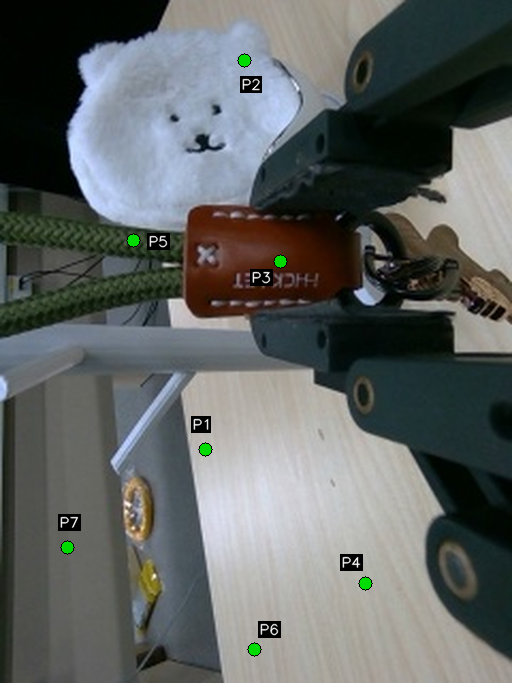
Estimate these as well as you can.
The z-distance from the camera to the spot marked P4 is 30.0 cm.
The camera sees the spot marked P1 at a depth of 47.2 cm.
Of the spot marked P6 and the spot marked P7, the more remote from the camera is the spot marked P7.
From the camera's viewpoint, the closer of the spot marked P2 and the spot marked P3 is the spot marked P3.
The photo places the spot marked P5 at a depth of 9.1 cm.
